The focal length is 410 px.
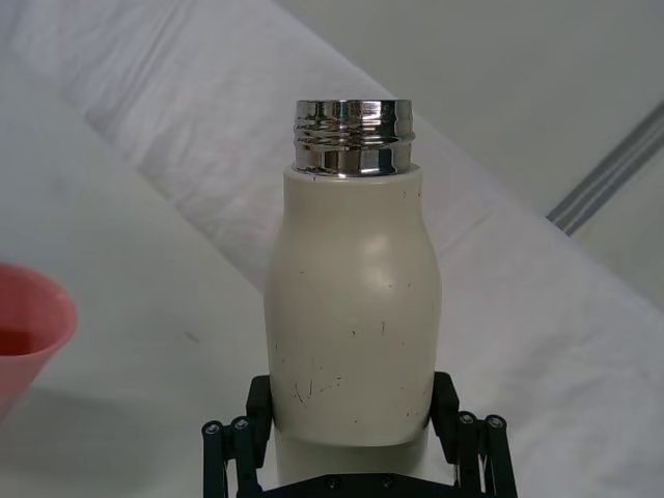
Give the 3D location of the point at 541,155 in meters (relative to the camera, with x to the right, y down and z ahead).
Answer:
(0.359, -0.176, 0.710)

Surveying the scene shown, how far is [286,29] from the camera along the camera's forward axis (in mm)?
573

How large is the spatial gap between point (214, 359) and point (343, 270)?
0.309 metres

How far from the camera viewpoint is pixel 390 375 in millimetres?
141

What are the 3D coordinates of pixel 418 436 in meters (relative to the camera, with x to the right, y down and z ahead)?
(0.032, 0.069, 0.156)

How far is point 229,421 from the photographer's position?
348 mm

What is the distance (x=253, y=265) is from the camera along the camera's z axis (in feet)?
2.053

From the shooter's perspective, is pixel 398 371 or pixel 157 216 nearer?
pixel 398 371

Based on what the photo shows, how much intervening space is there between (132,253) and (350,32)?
615mm

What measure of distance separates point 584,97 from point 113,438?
31.65 inches

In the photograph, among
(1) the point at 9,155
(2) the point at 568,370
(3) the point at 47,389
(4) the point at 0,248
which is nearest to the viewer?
(3) the point at 47,389

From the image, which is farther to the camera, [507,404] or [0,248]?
[507,404]

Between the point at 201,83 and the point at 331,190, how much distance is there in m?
0.587

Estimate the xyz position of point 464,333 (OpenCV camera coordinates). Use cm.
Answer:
(17.0, 10.4, 54.1)

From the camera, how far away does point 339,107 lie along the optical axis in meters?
0.120

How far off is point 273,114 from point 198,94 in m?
0.131

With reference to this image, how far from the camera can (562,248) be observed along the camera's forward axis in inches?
19.60

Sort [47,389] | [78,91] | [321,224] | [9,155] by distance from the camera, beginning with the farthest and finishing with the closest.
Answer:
[78,91], [9,155], [47,389], [321,224]

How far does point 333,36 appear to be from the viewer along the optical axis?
0.808 metres

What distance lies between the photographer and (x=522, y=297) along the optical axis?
515 millimetres

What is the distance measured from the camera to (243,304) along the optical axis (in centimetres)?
50.7

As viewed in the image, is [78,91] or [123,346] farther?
[78,91]

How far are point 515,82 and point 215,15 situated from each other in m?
0.510
